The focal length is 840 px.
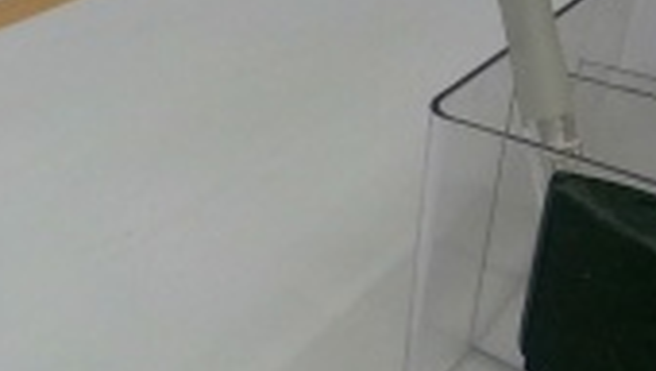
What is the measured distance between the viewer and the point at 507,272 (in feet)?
0.631

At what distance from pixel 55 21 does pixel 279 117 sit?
7.27 inches

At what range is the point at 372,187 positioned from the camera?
0.352 meters

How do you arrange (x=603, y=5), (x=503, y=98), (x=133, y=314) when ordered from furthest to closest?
(x=133, y=314)
(x=603, y=5)
(x=503, y=98)

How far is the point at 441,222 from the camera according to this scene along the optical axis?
0.639 ft

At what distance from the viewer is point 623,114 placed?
0.254 m

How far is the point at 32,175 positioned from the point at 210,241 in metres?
0.096

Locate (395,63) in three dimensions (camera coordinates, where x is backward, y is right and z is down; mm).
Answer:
(-447, 32, -61)

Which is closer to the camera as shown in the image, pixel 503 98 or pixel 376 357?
pixel 503 98

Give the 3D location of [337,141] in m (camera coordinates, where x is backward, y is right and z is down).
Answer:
(-0.383, 0.003, -0.019)

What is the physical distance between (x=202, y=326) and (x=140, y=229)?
0.064 metres

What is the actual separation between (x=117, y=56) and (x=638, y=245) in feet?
1.302

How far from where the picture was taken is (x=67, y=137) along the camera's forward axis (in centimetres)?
38.4

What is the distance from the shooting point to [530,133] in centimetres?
22.0

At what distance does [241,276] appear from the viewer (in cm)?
30.2

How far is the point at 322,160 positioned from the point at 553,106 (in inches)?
6.62

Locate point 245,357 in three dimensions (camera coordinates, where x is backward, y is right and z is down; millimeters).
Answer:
(-268, -27, 56)

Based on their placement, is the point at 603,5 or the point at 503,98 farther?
the point at 603,5

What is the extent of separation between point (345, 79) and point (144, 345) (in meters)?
0.205

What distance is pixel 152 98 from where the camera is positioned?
416mm

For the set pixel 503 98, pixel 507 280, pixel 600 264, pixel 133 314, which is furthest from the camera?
pixel 133 314

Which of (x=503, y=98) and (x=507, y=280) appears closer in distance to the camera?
(x=507, y=280)

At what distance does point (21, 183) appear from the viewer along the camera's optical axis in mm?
352
